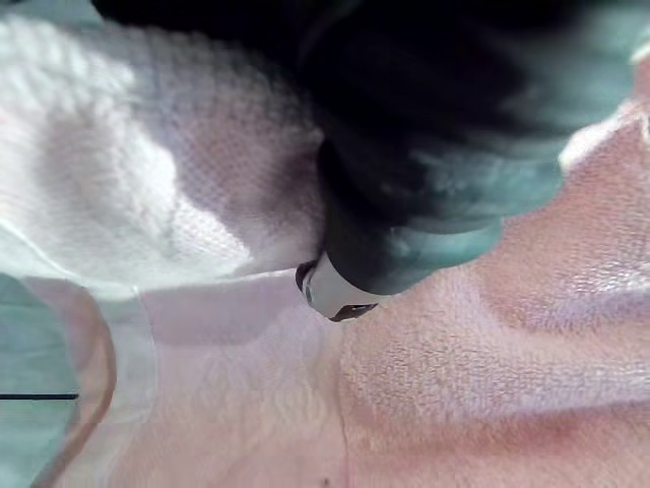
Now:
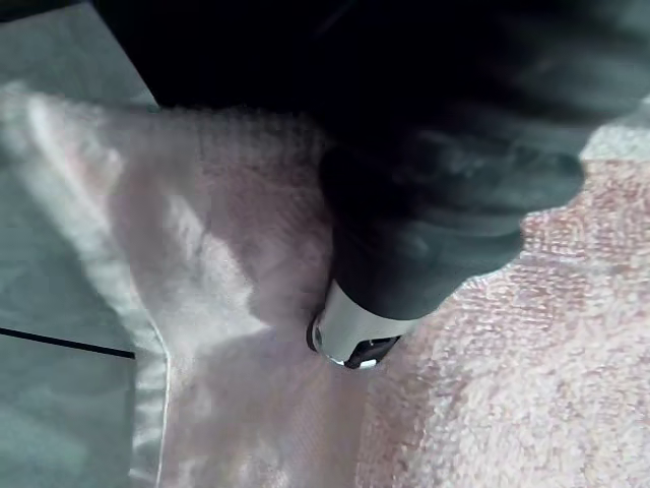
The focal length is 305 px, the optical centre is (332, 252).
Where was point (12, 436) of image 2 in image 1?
out of view
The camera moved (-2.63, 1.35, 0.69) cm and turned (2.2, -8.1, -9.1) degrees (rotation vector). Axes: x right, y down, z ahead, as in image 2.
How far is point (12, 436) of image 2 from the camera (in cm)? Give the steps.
In image 1: out of view, so can't triangulate
Estimated depth ≈ 18.3 cm
